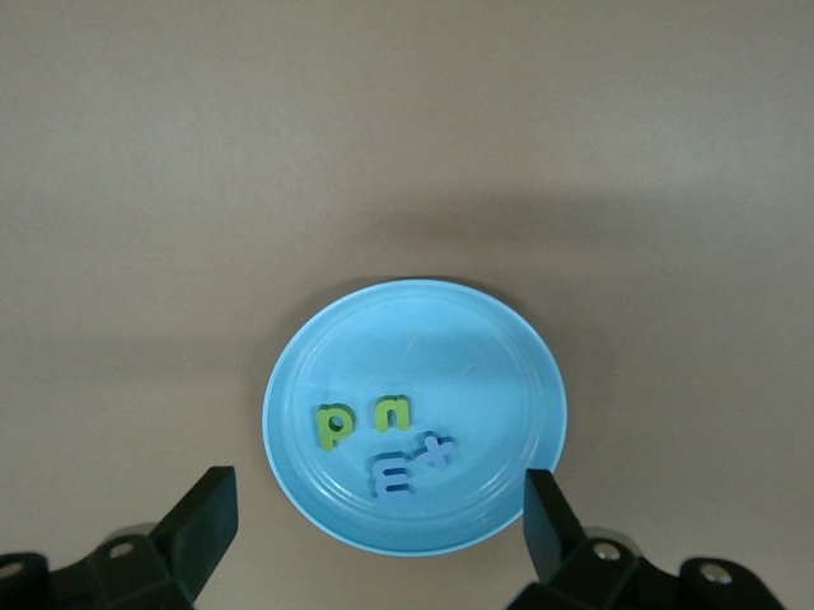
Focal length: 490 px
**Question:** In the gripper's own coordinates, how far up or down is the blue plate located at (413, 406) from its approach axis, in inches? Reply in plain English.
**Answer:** The TCP, moving up or down in the gripper's frame to center on the blue plate located at (413, 406), needs to go 0.8in down.

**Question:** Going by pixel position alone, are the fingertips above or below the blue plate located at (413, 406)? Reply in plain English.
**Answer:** In the picture, the fingertips are below the blue plate located at (413, 406).

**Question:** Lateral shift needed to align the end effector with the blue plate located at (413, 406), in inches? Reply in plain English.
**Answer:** The side-to-side move that centers the gripper on the blue plate located at (413, 406) is 0.5in to the right.

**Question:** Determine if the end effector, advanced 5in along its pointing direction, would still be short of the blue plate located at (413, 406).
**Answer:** Yes

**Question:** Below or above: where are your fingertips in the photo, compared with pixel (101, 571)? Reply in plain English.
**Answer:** The fingertips appear above pixel (101, 571) in the photo.

